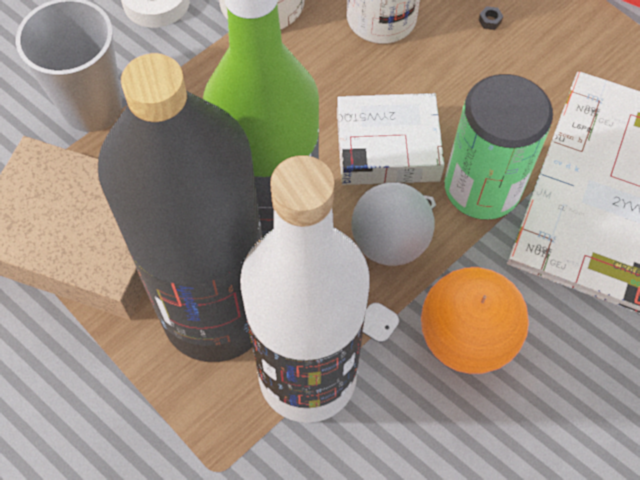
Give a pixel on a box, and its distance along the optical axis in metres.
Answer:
(389, 139), 0.757 metres

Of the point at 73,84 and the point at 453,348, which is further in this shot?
the point at 73,84

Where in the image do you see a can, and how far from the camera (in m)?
(497,145), 0.650 m

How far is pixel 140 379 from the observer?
0.693 m

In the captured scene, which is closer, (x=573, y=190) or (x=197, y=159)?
(x=197, y=159)

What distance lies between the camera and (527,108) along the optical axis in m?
0.659

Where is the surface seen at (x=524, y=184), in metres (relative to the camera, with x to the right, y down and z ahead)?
(0.165, -0.045, 0.721)

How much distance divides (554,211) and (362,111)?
0.183 m

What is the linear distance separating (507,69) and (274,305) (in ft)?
1.402

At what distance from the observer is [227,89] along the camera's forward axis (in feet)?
1.802

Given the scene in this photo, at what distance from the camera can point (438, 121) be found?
766mm

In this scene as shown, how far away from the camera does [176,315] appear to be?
0.615 m

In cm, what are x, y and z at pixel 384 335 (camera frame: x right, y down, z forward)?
(5.1, 7.6, 70.6)

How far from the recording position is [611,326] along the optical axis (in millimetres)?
715

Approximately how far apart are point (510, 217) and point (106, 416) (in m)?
0.368

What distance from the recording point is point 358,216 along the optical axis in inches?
27.54

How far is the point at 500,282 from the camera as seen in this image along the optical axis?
0.657m

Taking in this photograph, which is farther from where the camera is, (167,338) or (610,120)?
(610,120)

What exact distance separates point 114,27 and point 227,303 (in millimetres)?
369
